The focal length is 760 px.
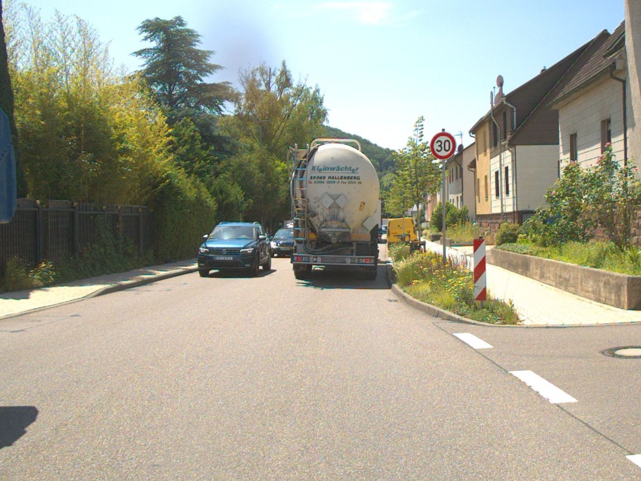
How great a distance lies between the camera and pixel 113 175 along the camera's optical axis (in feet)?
76.8

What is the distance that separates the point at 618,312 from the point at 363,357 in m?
5.08

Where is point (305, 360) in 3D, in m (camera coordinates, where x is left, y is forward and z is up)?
(0.17, 8.90, -1.32)

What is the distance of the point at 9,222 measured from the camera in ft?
23.5

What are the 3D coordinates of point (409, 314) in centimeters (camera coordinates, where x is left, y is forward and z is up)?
(-161, 1372, -127)

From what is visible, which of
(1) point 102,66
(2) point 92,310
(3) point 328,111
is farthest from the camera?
(3) point 328,111

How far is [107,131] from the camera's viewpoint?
76.2ft

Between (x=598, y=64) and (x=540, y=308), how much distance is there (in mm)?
13669

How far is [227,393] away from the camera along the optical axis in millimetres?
7183

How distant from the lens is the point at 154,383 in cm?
769

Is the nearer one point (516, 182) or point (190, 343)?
point (190, 343)

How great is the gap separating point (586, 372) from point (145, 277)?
16.2m

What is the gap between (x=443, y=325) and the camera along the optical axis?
12.0m

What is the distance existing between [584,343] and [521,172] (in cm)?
2916

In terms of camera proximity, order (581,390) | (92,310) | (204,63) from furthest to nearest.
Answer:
(204,63) > (92,310) > (581,390)

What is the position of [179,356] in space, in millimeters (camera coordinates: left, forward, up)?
(1680, 9289, -1314)

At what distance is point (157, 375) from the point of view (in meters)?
8.14

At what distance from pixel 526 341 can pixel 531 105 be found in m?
30.3

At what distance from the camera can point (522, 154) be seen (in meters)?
37.3

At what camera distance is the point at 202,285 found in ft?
68.7

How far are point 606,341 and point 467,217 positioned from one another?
1788 inches

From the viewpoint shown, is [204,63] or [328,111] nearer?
[204,63]

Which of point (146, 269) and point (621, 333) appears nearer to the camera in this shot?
point (621, 333)
